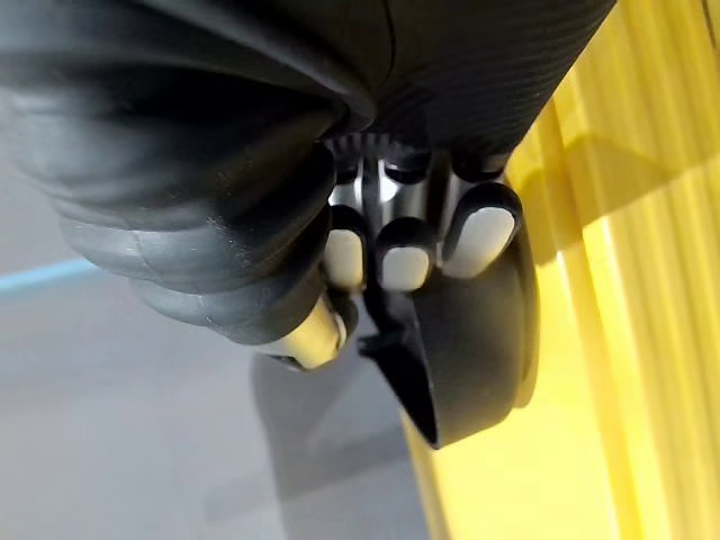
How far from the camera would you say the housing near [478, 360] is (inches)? 5.4 inches
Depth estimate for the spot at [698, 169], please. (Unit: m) 0.120 metres
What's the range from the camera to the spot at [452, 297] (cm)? 12.8 centimetres
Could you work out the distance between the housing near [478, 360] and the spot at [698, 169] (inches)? 4.1 inches
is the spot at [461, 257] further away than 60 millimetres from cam yep
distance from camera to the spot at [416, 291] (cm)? 12.5 centimetres
